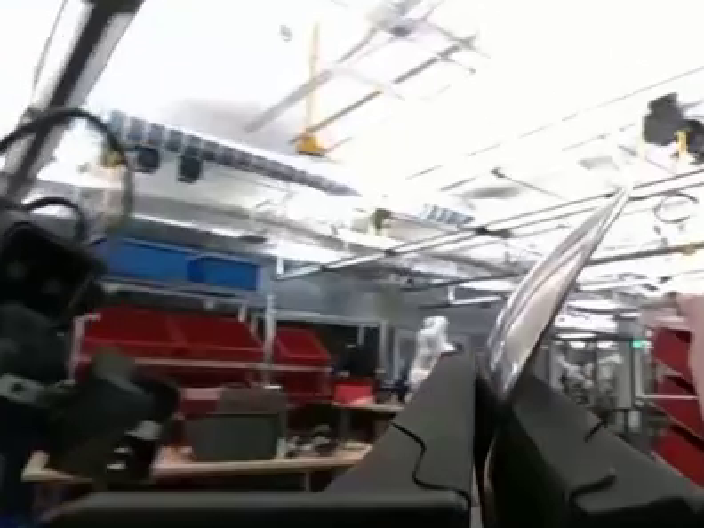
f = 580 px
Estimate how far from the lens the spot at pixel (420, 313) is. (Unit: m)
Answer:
5.55 meters
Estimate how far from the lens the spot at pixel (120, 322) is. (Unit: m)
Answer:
3.61 meters
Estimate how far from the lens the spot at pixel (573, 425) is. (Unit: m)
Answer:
0.07 meters
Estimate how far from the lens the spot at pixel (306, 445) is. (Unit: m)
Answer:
3.09 meters
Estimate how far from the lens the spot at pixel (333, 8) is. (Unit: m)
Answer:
3.08 meters
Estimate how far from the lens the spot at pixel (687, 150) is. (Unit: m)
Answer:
3.80 meters
